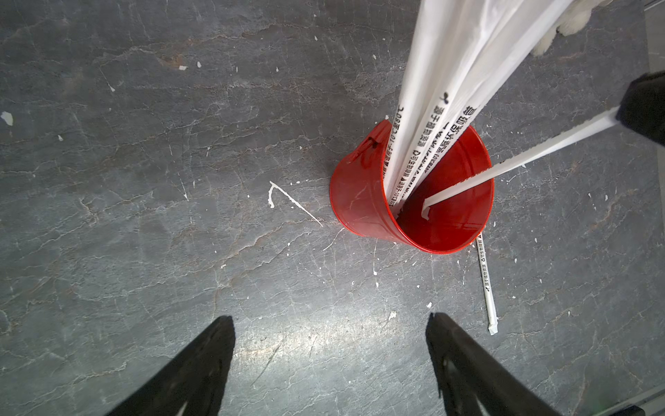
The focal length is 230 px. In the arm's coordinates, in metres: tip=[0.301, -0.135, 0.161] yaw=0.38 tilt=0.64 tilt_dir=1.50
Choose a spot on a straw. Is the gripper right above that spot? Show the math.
Straw: pixel (465, 185)
Where the gripper would land: (286, 267)
Offset right in the picture ~ 0.108 m
Offset up in the picture ~ 0.065 m
Picture right, in the arm's axes = (cos(yaw), sin(yaw)) = (cos(0.38), sin(0.38)) = (0.929, 0.371)
Picture up, in the arm's axes = (-sin(yaw), cos(yaw)) = (-0.371, 0.929)
Move = offset right * picture right + offset up * picture up = 0.108 * (0.929, 0.371) + 0.065 * (-0.371, 0.929) = (0.076, 0.100) m
Goal = tip + move = (0.301, -0.135) + (0.076, 0.100) = (0.377, -0.035) m
Length of the move = sqrt(0.076**2 + 0.100**2) = 0.126 m
Lined up (within 0.02 m)? 0.126 >= 0.02, so no
